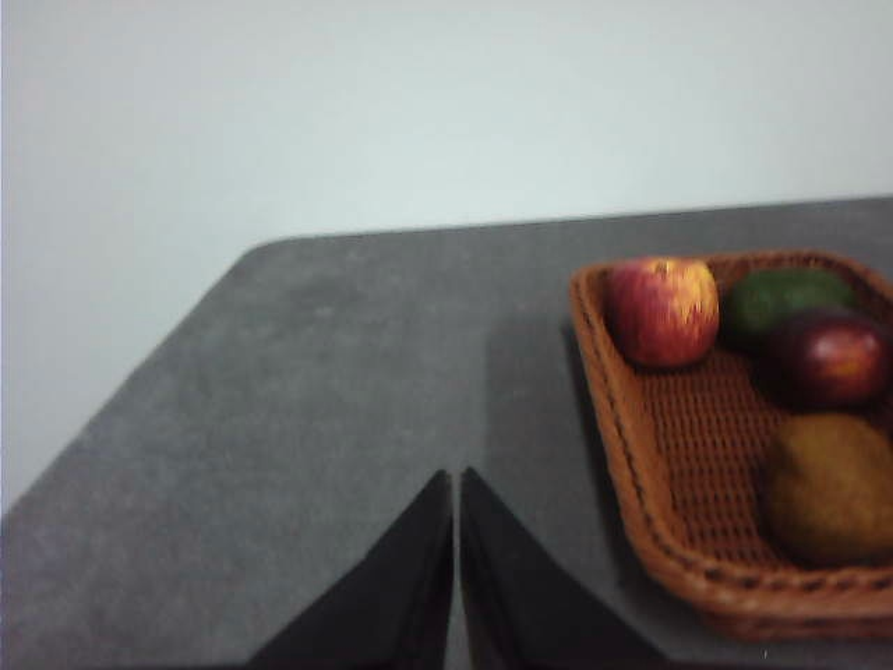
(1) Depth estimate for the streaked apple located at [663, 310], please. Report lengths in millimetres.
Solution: About 387 mm.
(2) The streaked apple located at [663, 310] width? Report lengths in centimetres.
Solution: About 6.8 cm.
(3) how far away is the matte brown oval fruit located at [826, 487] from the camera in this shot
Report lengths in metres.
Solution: About 0.259 m.
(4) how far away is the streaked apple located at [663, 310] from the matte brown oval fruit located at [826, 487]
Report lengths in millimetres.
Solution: About 152 mm.
